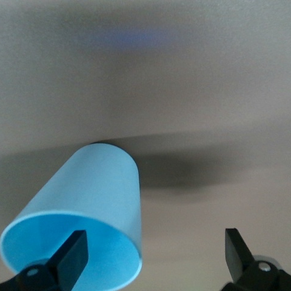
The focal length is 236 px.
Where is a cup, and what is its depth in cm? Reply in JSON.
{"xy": [92, 200], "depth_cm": 12.8}
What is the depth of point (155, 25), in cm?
14.5
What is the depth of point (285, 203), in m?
0.228
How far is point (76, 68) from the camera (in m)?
0.158
